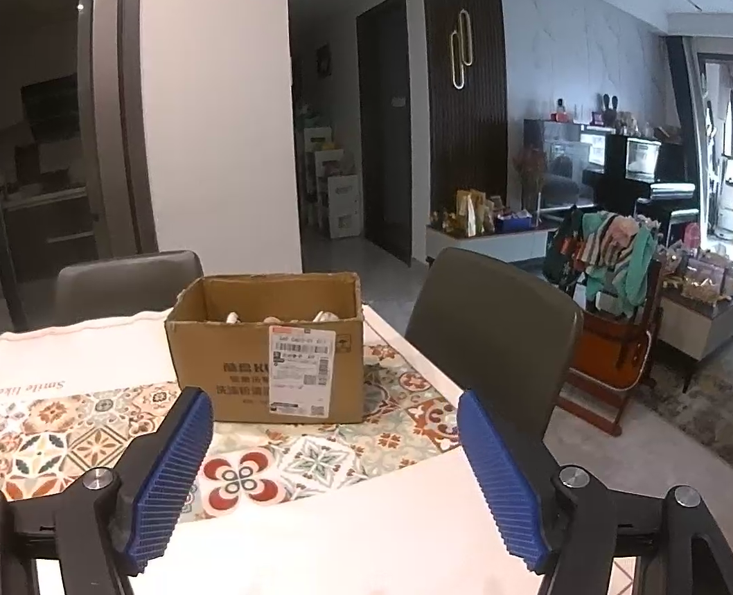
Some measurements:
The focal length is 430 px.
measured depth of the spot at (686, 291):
5 feet
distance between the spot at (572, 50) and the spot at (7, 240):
13 feet
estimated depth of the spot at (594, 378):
5 feet
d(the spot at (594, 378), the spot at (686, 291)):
2 feet
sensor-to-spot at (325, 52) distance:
12 feet
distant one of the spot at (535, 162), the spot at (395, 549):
the spot at (535, 162)
